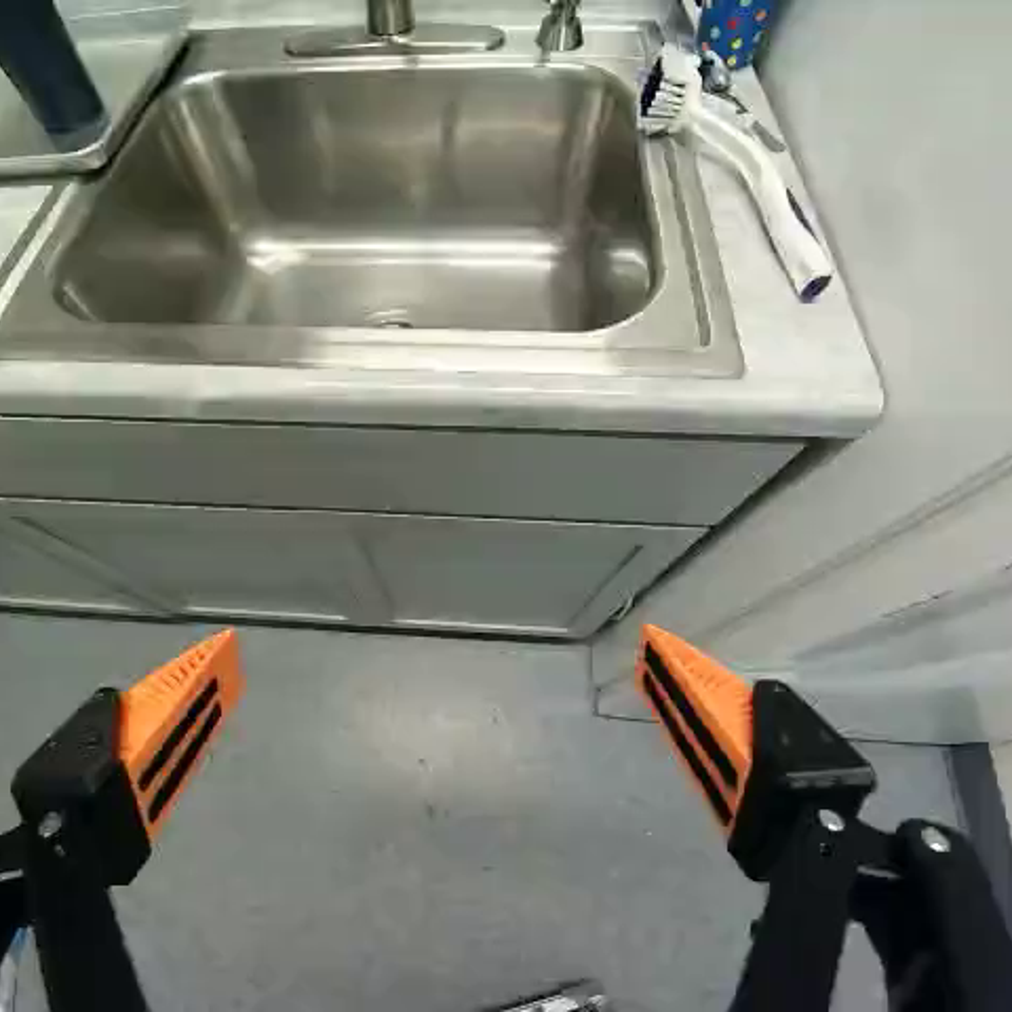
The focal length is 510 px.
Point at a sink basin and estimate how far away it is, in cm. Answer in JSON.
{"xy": [370, 211], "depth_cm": 70.6}
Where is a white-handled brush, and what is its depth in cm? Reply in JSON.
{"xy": [671, 95], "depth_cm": 44.4}
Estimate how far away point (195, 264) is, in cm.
64.0
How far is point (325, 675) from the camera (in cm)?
112.2
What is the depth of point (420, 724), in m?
1.078
